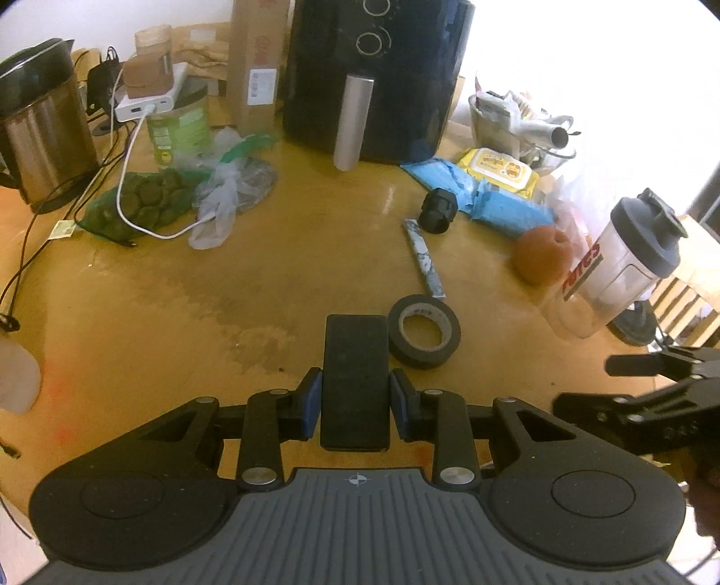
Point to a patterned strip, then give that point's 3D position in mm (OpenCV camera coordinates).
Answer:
(423, 258), at (75, -49, 370)

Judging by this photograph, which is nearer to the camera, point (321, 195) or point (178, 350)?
point (178, 350)

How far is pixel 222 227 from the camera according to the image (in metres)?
0.358

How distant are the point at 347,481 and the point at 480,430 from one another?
0.174 feet

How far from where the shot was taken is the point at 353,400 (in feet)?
0.443

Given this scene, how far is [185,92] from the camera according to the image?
344 mm

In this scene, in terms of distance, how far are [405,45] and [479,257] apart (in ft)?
0.947

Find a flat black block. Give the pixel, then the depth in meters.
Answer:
[354, 382], 0.140 meters

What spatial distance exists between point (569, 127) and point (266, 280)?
50.3cm

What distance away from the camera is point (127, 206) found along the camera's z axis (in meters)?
0.310

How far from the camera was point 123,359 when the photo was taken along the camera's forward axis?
0.849 feet

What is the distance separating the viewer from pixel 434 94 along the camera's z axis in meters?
0.393

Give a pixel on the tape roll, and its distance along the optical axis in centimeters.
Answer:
(423, 331), 32.8 centimeters

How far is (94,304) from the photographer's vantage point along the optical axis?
28.3 centimetres

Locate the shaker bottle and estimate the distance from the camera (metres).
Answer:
(625, 265), 0.243 metres

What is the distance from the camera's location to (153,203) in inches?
12.97

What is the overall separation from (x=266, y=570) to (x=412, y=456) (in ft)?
0.798

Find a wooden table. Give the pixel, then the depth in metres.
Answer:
(179, 292), 0.310 metres

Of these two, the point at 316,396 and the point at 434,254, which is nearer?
the point at 316,396

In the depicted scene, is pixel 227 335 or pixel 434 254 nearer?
pixel 227 335

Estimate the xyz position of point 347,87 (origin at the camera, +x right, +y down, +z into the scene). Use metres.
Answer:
(-0.012, -0.252, 0.336)

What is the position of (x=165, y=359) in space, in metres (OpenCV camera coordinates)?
(-0.176, 0.053, 0.269)
